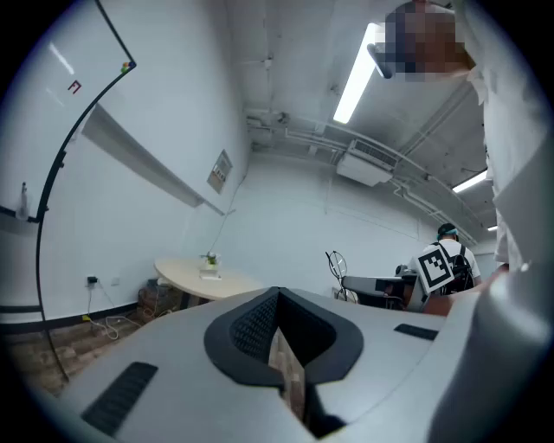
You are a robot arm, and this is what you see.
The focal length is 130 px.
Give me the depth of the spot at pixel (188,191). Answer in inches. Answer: ~56.7 in
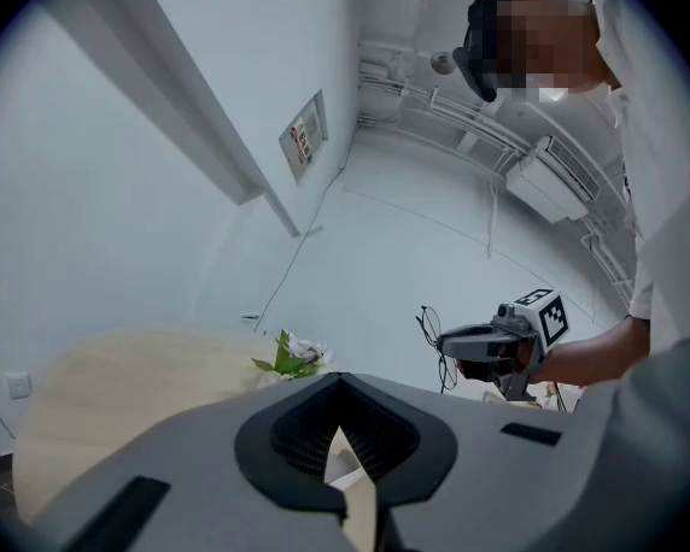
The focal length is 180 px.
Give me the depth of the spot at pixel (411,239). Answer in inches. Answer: ~65.1 in
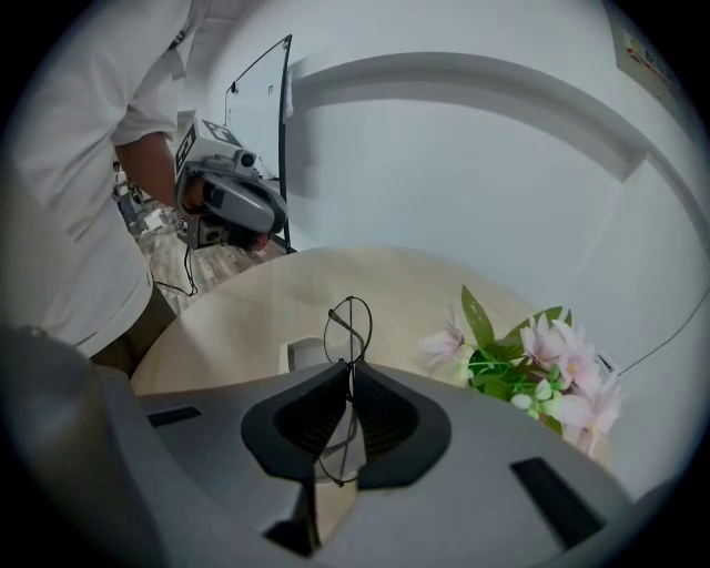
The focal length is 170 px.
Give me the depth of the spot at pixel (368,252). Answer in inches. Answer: ~18.8 in
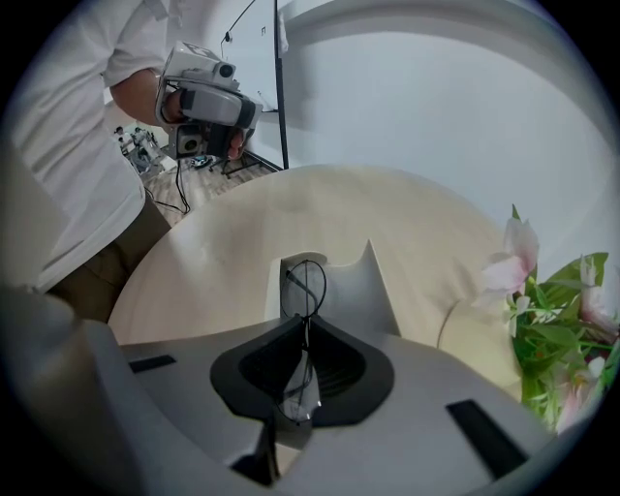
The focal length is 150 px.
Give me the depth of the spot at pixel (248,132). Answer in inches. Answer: ~5.5 in
